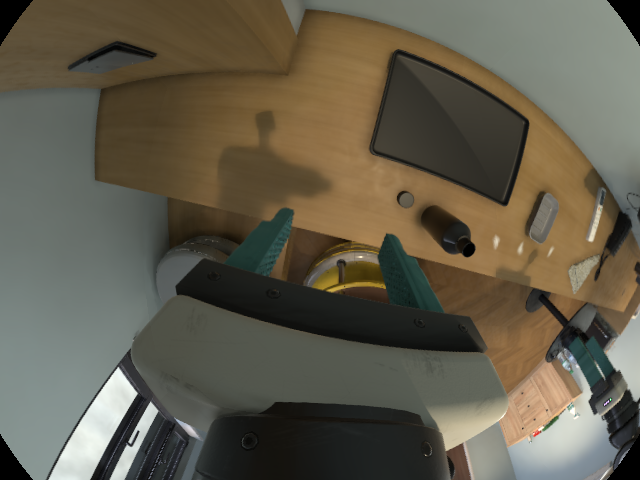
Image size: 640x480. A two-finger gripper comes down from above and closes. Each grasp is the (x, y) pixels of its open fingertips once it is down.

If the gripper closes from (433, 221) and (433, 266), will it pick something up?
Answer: No

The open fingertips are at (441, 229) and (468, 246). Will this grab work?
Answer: Yes

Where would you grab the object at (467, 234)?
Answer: [[442, 261], [472, 217]]

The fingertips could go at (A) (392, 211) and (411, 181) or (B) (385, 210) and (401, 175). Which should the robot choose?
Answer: A

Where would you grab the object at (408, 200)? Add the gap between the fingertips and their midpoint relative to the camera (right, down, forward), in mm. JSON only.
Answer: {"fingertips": [[396, 208], [412, 188]], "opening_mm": 51, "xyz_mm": [157, -77, 396]}

